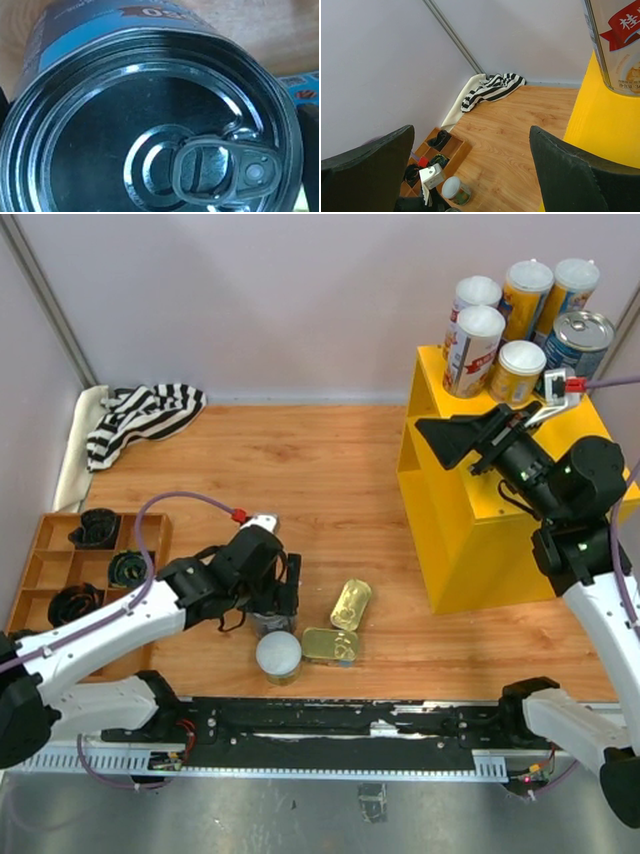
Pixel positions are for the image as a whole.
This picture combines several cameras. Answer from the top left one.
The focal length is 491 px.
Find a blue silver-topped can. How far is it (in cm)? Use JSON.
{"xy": [150, 173], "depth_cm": 12.4}
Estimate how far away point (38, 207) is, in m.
0.120
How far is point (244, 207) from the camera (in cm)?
12.8
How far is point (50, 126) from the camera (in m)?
0.120
